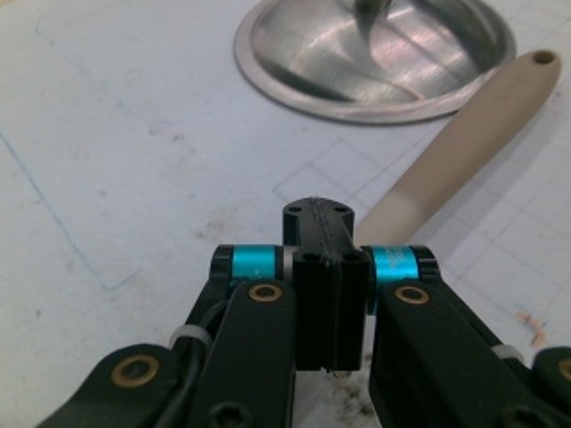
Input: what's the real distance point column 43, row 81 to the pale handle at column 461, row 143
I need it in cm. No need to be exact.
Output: 21 centimetres
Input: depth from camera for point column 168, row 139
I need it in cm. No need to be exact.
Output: 17 centimetres
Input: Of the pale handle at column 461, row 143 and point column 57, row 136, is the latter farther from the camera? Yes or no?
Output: Yes
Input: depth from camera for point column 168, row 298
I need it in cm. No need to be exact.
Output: 13 centimetres
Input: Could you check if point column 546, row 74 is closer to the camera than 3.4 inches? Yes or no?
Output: No
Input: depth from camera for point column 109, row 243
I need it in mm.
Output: 143 millimetres
